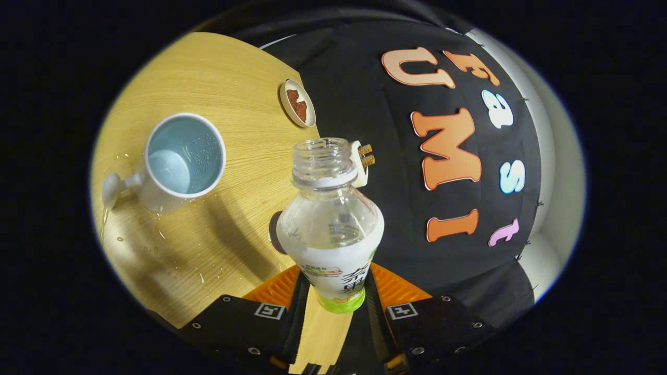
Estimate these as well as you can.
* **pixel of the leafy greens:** not in the image
* **distance camera to the small white dish:** 21 inches
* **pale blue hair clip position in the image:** can't see any pale blue hair clip
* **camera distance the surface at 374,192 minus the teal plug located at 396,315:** not in view
